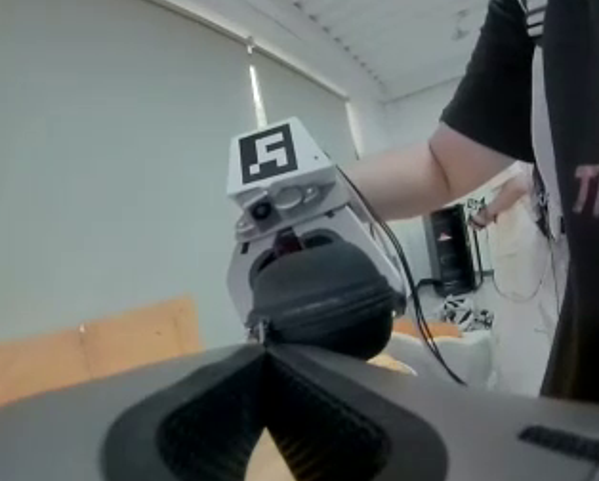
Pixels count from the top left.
Along the optical axis, pixel (165,39) lies beyond pixel (287,205) by 0.98 metres.
As the crow flies, pixel (283,60) to the case @ (321,292) is 2.54 metres.
The distance between the camera and the case @ (321,292) comes out to 0.12 metres.
Looking through the camera, pixel (365,111) is about 3.46 metres away.
The camera sees pixel (136,226) at a depth of 1.08 metres.
